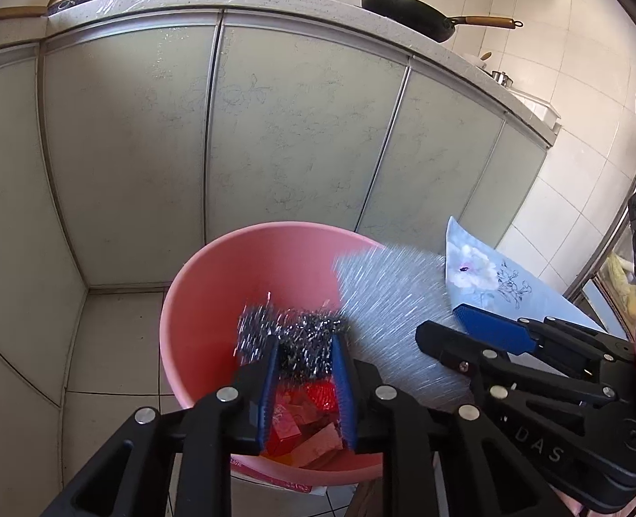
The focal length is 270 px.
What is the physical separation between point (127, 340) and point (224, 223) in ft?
1.331

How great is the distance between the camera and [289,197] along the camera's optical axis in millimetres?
628

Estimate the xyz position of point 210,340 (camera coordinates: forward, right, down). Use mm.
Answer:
(217, -93, 70)

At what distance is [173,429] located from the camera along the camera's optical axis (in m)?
0.063

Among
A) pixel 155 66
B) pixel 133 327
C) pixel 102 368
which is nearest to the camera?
pixel 155 66

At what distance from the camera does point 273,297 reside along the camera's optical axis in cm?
29.3

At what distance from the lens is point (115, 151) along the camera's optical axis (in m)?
0.412

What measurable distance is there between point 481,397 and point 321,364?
0.265ft

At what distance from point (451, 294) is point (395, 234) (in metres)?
0.583

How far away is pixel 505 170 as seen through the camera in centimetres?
76.2

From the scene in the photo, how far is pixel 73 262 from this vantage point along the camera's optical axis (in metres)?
0.504

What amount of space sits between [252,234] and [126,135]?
417mm

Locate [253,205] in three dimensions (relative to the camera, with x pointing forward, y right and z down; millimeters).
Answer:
(614, -147, -123)

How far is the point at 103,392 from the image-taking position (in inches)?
17.42

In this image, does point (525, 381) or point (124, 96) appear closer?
point (525, 381)

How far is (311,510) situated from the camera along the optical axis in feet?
1.262

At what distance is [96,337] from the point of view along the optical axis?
535 mm

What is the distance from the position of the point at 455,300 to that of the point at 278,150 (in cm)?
45.4

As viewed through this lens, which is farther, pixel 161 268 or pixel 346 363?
pixel 161 268

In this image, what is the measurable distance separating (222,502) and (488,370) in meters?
0.099

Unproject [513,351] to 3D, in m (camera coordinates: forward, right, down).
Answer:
(0.124, 0.115, 0.052)

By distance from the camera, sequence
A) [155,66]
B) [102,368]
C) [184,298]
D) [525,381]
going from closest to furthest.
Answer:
[525,381]
[184,298]
[155,66]
[102,368]

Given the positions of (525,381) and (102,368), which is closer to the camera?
(525,381)
